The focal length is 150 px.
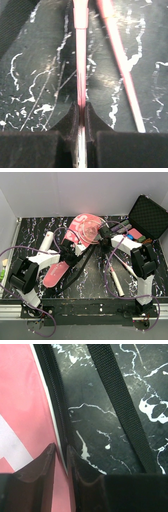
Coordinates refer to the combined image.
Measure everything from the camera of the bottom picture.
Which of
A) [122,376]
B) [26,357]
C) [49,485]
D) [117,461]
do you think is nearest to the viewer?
[49,485]

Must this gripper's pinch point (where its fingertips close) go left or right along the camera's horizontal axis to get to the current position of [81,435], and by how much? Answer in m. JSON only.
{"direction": "right", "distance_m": 0.020}

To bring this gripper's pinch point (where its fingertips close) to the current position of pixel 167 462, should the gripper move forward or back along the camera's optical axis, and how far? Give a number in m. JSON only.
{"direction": "forward", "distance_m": 0.035}

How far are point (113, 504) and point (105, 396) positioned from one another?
13.5cm

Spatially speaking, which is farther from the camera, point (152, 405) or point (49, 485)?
point (152, 405)

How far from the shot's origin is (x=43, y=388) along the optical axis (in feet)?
0.453

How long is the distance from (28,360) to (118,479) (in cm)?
13.5

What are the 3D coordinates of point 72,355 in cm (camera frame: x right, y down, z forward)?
(-1.1, -6.9, 14.3)

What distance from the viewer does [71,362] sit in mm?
145

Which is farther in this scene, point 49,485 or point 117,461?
point 117,461

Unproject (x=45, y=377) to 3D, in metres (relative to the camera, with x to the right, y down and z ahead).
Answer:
(-0.035, -0.047, 0.138)

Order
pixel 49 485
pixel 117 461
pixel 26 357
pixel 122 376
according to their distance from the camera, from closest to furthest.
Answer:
pixel 49 485, pixel 26 357, pixel 122 376, pixel 117 461

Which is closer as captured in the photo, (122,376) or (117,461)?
(122,376)

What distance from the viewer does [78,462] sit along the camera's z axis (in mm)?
96

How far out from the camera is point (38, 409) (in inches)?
5.60

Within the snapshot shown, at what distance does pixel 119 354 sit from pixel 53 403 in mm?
76

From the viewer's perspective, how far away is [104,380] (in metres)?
0.152

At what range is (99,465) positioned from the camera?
179mm

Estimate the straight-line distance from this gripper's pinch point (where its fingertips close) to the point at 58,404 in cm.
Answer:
4.2

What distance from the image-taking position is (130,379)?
15.4 centimetres

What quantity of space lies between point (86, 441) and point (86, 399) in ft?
0.148

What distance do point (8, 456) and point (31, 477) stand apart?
0.102 metres

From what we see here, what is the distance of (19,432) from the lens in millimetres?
147

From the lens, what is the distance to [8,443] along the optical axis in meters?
0.149

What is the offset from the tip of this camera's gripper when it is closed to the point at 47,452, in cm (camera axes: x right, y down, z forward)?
(-0.5, 0.0, -3.5)

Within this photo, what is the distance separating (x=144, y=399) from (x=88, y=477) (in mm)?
117

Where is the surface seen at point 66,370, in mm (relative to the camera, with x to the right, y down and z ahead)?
(-17, -55, 146)
